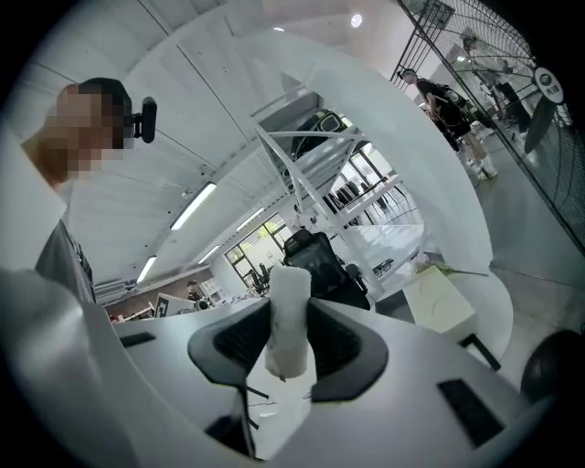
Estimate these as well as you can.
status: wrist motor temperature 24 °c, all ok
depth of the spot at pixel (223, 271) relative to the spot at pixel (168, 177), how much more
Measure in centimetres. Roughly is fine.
266
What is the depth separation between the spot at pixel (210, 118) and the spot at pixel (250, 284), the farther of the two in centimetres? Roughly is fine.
280
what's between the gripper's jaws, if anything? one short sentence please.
the gripper is holding a white, roughly cylindrical object.
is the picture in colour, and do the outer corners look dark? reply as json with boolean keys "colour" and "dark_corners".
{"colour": true, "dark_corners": true}
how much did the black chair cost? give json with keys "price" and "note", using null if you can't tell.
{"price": null, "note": "can't tell the price from a photo"}
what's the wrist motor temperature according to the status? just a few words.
24 °c
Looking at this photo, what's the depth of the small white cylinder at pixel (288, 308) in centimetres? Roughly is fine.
10
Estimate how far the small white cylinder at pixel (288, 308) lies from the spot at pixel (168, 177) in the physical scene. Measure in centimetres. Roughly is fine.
253
